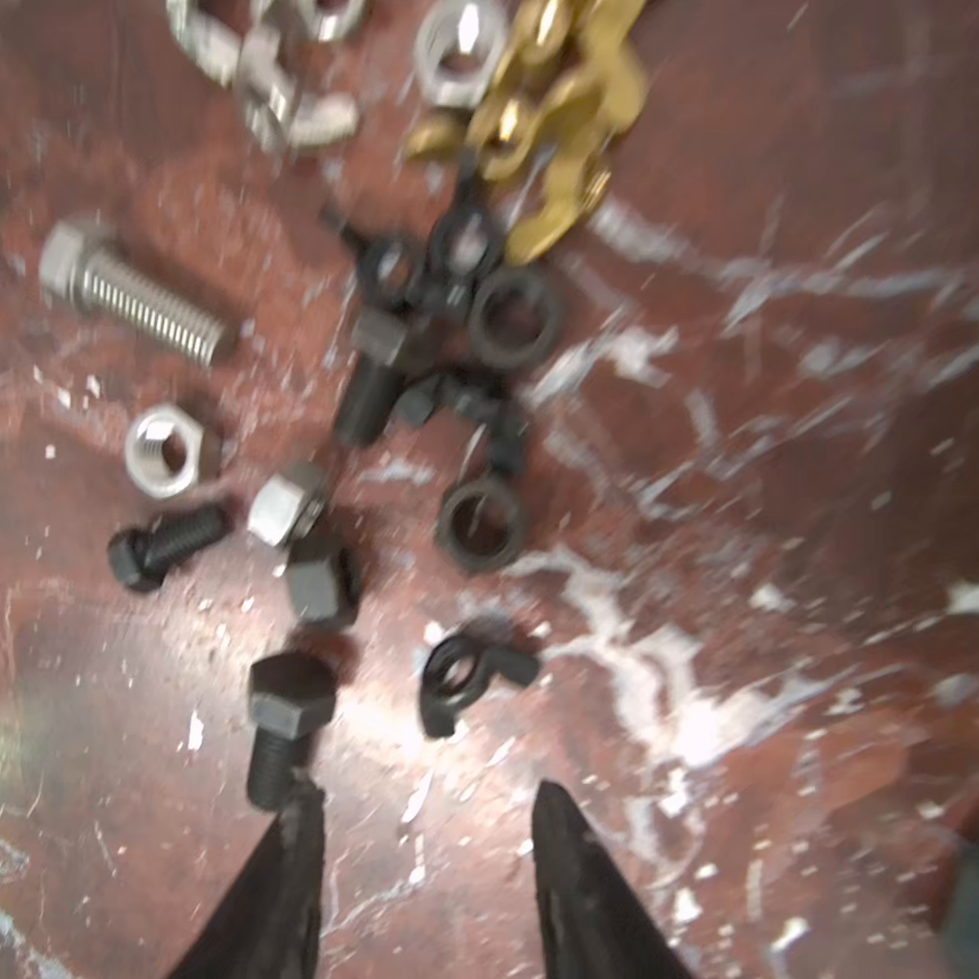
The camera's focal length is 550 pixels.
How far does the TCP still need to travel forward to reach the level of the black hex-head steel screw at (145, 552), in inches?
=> About 3.0 in.
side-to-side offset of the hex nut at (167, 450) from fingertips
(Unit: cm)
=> It's 7.7 cm to the left.
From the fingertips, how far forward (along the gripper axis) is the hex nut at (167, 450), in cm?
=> The hex nut at (167, 450): 9.8 cm.
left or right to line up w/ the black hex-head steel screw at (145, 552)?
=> Pretty sure it's left.
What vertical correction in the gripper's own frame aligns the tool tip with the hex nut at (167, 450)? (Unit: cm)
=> You'd move 2.1 cm up.
